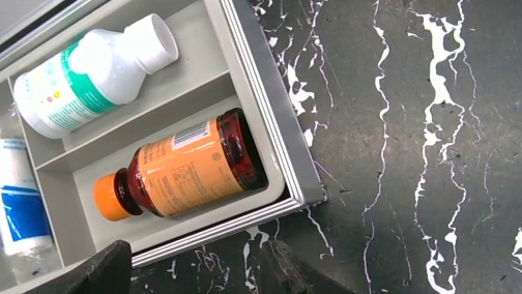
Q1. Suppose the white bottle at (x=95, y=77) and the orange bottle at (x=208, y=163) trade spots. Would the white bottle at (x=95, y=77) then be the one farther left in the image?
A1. no

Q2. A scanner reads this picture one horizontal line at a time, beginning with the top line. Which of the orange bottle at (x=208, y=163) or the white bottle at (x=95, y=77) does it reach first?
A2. the white bottle

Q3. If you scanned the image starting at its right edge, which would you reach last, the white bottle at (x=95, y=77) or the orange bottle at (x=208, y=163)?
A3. the white bottle

